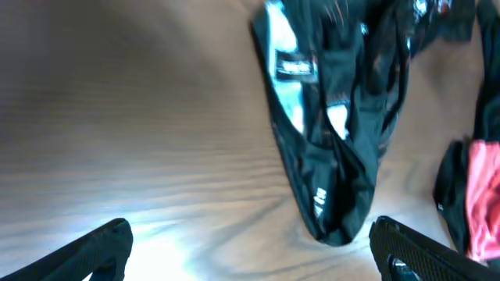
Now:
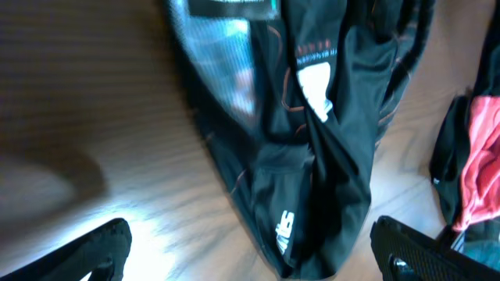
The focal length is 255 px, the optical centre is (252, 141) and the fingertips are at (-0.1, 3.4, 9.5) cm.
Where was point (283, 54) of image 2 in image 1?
[319, 100]
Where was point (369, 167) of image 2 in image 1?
[374, 172]
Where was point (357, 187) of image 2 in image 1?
[364, 180]
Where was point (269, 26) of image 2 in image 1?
[312, 86]
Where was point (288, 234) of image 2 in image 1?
[321, 204]
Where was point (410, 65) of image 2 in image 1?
[399, 110]
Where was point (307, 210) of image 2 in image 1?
[333, 197]
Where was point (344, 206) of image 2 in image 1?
[357, 191]
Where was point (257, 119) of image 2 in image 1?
[305, 134]
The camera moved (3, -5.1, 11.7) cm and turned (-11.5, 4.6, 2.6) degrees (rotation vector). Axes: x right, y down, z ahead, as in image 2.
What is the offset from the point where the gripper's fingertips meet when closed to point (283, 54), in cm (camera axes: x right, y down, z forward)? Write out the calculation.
Match in image 1: (319, 100)
Lens distortion: small, but the shift is too small to rely on once the turn is undone
Estimated depth ≈ 15.4 cm
Right of the camera = (x − centre x) × depth ÷ focal length = (283 − 252) × 15.4 ÷ 255 = 1.9 cm
Down from the camera = (y − centre y) × depth ÷ focal length = (54 − 141) × 15.4 ÷ 255 = -5.3 cm
Offset = (right, down, depth) − fingertips = (1.9, -5.3, 15.4) − (-0.1, 3.4, 9.5) = (2.0, -8.7, 5.9) cm
Is that point where the fingertips would close? no
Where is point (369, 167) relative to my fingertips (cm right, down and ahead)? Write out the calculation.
Match in image 1: (374, 172)
Lens distortion: small
With the camera's turn undone = (374, 172) rotated by (11.5, -4.6, -2.6) degrees = (350, 116)
Shift in y = 116 − 167 = -51 px
Pixels from centre = 116 − 141 = -25 px
Depth = (focal length × move down − pixels from centre × move ahead) ÷ shift = (255 × (-5.1) − (-25) × 11.7) ÷ (-51) = (-1300.5 − (-292.5)) ÷ (-51) = -1008 ÷ (-51) = 19.8 cm
Right of the camera = (x − centre x) × depth ÷ focal length = (369 − 252) × 19.8 ÷ 255 = 9.1 cm
Down from the camera = (y − centre y) × depth ÷ focal length = (167 − 141) × 19.8 ÷ 255 = 2.0 cm
Offset = (right, down, depth) − fingertips = (9.1, 2.0, 19.8) − (-0.1, 3.4, 9.5) = (9.2, -1.4, 10.3) cm
Is that point where the fingertips would close? no
